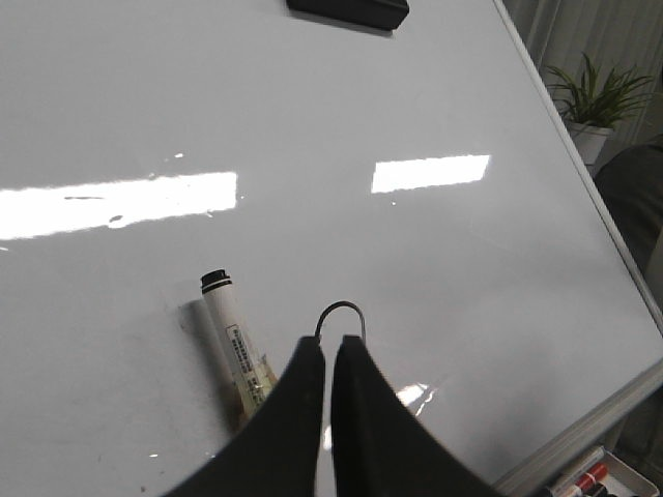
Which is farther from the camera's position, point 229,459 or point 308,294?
point 308,294

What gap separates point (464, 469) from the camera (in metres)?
0.07

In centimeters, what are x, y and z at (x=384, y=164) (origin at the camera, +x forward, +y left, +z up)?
(40.5, -4.2, 5.1)

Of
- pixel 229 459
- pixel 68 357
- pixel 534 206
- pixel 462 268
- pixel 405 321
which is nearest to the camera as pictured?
pixel 229 459

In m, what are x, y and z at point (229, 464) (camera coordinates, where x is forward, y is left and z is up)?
(0.066, 0.013, -0.031)

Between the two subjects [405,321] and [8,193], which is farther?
[405,321]

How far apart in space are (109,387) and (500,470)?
261mm

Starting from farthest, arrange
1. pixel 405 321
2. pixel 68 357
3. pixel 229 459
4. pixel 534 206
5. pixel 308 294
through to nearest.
pixel 534 206
pixel 405 321
pixel 308 294
pixel 68 357
pixel 229 459

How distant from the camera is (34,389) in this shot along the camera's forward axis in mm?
216

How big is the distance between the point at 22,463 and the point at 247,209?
16.6 centimetres

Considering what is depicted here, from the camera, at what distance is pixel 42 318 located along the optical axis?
228mm

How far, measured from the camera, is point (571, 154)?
0.60 metres

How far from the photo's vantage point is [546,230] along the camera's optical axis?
1.660 ft

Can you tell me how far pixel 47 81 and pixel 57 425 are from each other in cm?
17.1

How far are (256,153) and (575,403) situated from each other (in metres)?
0.33

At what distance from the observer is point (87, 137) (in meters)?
0.27

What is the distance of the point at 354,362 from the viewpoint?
97 mm

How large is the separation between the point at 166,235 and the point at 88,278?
0.04 m

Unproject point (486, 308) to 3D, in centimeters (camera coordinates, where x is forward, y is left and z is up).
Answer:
(40.9, -12.3, -6.4)

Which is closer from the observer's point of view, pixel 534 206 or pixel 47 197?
pixel 47 197

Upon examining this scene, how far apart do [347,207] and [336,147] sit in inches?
1.93

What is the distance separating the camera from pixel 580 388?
439 mm

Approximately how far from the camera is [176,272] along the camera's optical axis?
27.0 centimetres
